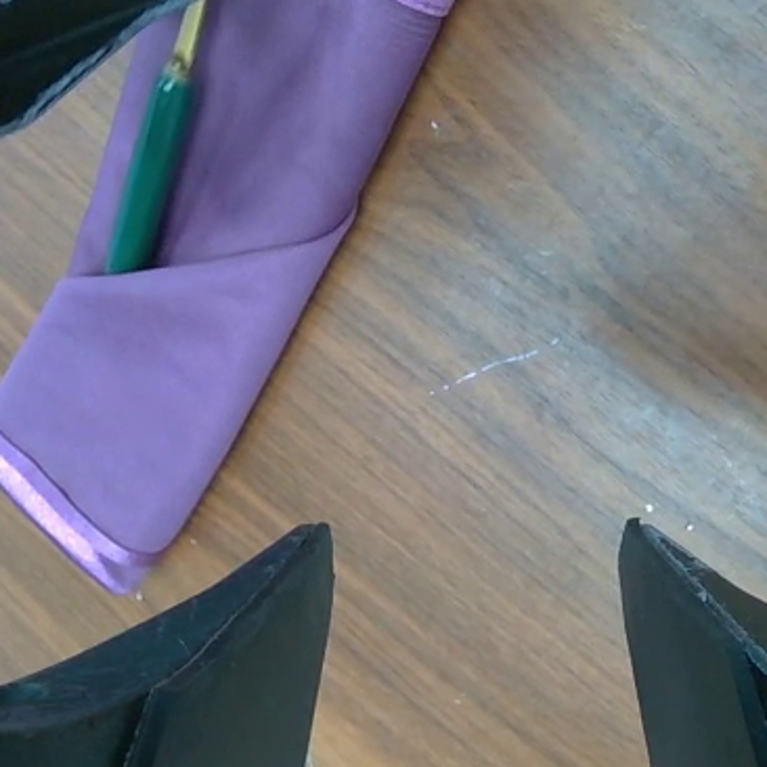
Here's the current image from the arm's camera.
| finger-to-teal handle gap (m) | 0.164 |
